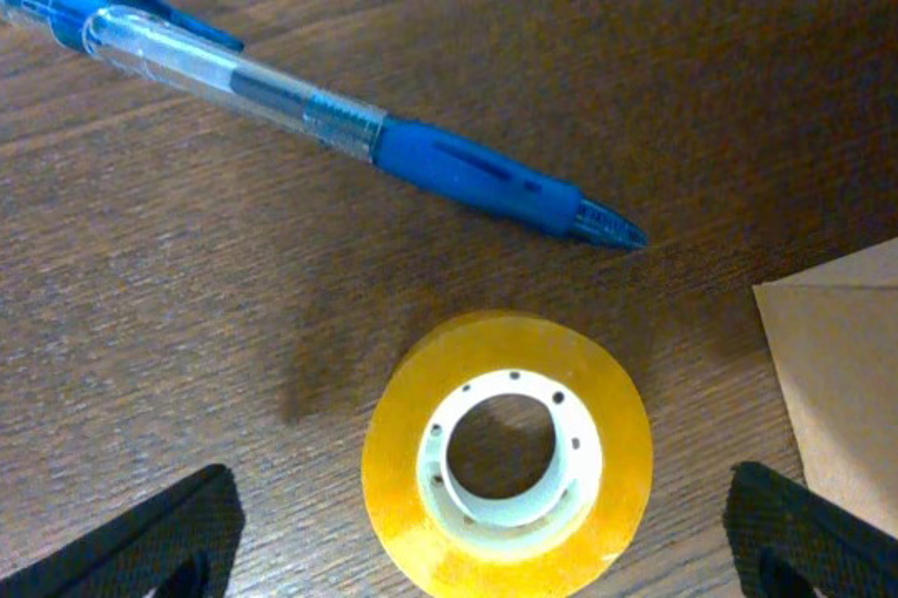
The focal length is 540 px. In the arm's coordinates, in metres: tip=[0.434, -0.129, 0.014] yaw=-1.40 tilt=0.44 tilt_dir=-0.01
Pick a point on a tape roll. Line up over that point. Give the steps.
Tape roll: pixel (527, 545)
Going straight down, the gripper lands at: (476, 452)
Gap right in the picture ≈ 0.009 m
Gap up in the picture ≈ -0.013 m
Picture right, in the arm's axes = (cos(yaw), sin(yaw)) = (cos(-1.40), sin(-1.40)) = (0.170, -0.985)
Picture up, in the arm's axes = (-sin(yaw), cos(yaw)) = (0.985, 0.170)
Move = gap right × picture right + gap up × picture up = 0.009 × (0.170, -0.985) + (-0.013) × (0.985, 0.170) = (-0.011, -0.011) m
Target = tip + move = (0.434, -0.129) + (-0.011, -0.011) = (0.423, -0.140) m
Distance to move = √((-0.011)² + (-0.011)²) = 0.016 m
Lined up before moving (within 0.02 m)? 0.016 < 0.02, so yes
